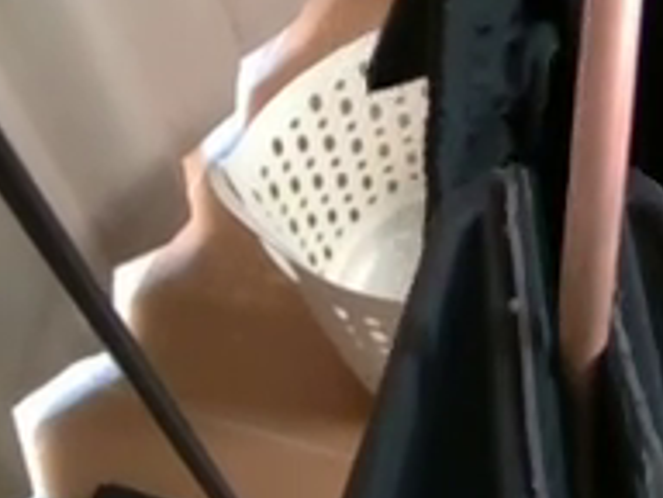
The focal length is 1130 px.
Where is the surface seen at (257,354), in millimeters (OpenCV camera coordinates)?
(-85, 126, 1382)

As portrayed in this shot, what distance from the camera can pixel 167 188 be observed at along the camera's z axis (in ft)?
4.765

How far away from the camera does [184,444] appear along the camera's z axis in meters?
0.993

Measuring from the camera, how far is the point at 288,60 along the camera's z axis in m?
1.651

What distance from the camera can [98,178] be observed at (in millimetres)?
1312

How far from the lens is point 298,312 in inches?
55.47

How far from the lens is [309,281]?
1059 millimetres

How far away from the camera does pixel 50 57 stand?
46.42 inches

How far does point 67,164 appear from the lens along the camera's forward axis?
124.9cm

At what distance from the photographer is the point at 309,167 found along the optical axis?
125.4 cm
